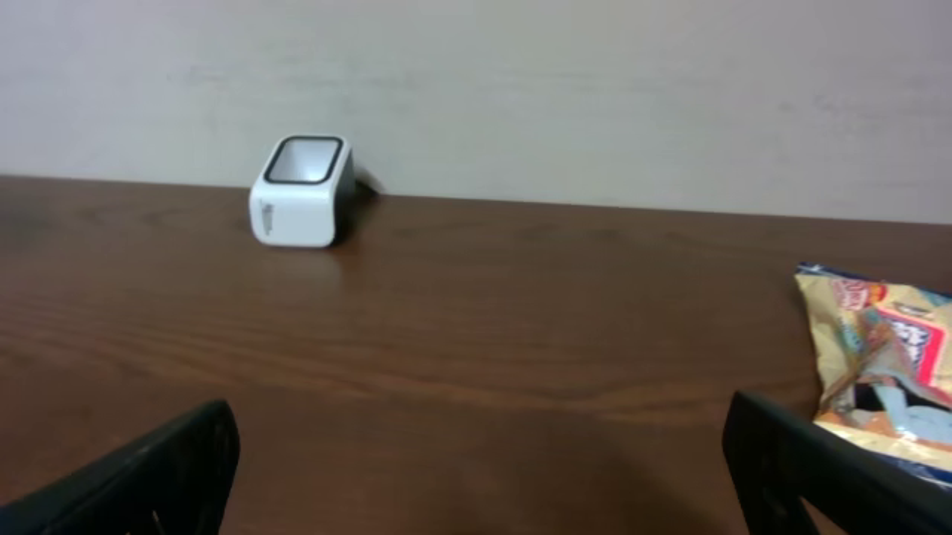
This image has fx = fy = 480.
To be level with the packet, the gripper must still advance 8.9 in.
In this image, the packet sits on the gripper's right.
